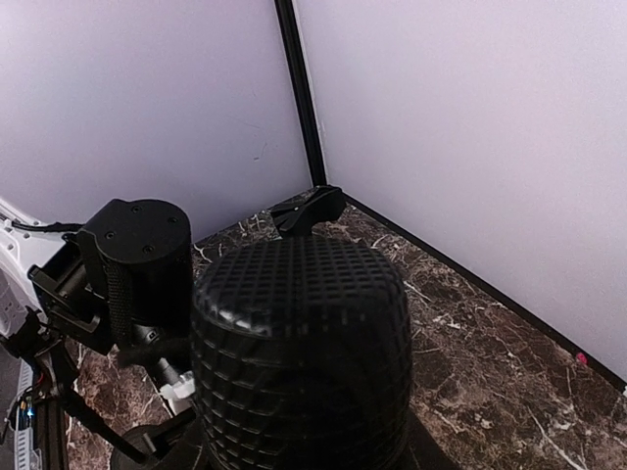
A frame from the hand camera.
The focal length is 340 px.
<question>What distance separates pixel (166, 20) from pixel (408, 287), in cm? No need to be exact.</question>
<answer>Close to 69 cm.</answer>
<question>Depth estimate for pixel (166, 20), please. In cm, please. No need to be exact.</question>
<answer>I'd say 55 cm.</answer>
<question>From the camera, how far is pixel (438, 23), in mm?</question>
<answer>It's roughly 376 mm from the lens.</answer>
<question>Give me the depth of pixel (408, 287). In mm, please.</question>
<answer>528 mm from the camera.</answer>
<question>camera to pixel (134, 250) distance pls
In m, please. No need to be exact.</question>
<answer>0.17 m from the camera.</answer>
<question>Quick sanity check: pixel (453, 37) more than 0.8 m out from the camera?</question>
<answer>no</answer>
